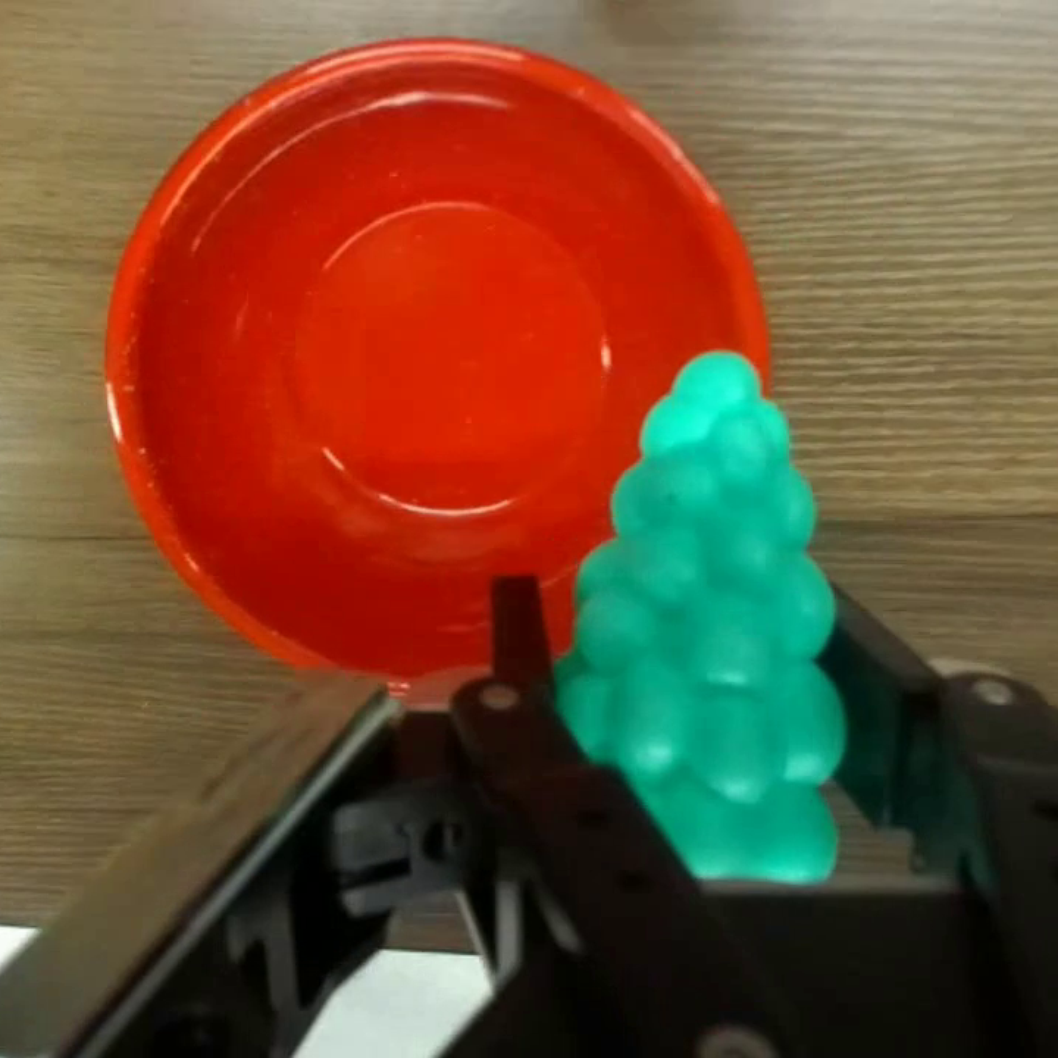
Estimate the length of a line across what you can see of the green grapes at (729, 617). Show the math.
Physical size ≈ 3.6 cm
Opposite edges: (576, 617), (833, 617)
Size in pixels = 833 − 576 = 257 px
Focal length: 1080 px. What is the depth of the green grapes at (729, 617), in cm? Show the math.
Depth = focal length × physical size ÷ size in pixels = 1080 × 3.6 ÷ 257 = 15.1 cm
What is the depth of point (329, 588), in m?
0.294
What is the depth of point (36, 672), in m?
0.356
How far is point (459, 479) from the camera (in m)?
0.320
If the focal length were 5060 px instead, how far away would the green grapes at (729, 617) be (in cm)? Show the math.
Depth = focal length × physical size ÷ size in pixels = 5060 × 3.6 ÷ 257 = 70.9 cm
